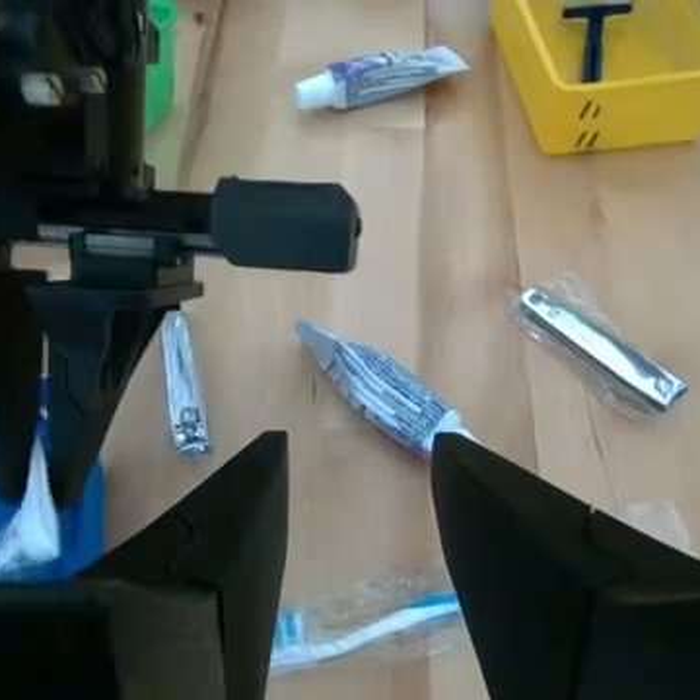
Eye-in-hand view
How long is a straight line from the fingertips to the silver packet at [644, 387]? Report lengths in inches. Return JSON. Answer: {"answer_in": 8.2}
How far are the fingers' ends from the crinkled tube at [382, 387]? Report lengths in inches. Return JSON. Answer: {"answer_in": 6.2}
